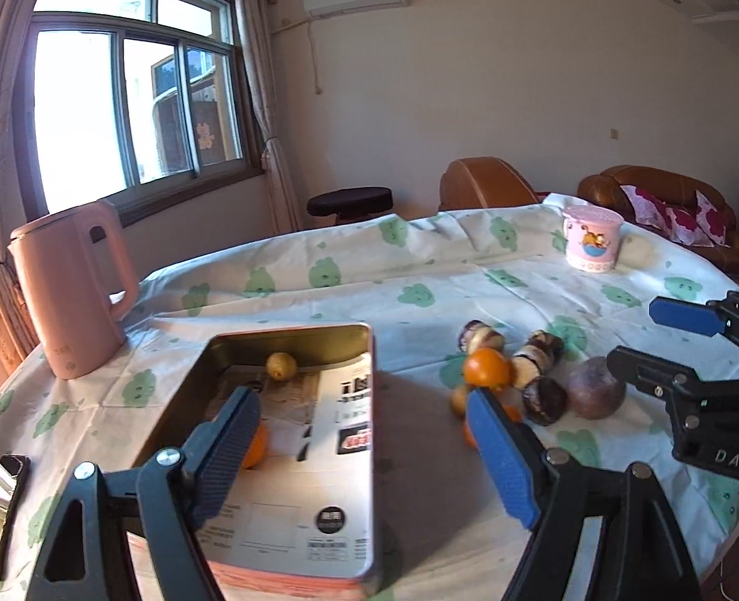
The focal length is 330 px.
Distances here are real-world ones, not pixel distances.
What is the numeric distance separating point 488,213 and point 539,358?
34.0 cm

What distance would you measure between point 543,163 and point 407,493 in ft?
8.814

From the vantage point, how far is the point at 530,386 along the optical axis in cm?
19.4

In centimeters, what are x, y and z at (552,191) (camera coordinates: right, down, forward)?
(149.3, -89.5, 222.6)

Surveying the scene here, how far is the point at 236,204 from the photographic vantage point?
184.5 cm

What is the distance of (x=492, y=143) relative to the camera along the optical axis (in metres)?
2.148

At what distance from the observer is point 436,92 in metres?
2.032

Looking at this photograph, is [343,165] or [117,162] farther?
[343,165]

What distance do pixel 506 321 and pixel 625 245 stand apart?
0.312 metres

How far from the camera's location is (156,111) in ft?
3.989

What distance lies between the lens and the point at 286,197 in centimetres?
224.1

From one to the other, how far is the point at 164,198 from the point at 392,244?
1313 millimetres

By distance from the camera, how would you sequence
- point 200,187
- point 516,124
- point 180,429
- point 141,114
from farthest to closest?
point 516,124 → point 200,187 → point 141,114 → point 180,429

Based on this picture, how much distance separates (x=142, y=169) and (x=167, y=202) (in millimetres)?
241

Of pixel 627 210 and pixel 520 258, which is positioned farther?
pixel 627 210

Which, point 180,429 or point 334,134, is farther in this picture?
point 334,134

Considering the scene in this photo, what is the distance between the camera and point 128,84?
95.7 cm

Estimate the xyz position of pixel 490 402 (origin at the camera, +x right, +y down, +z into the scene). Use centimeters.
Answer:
(4.2, 3.5, 10.2)

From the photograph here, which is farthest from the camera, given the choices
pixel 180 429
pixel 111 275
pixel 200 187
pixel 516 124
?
pixel 516 124

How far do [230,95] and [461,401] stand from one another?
2.424m

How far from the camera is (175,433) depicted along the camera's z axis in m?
0.189

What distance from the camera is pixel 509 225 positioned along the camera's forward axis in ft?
1.559

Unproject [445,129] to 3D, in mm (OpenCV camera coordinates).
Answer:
(582, -1303, 2159)
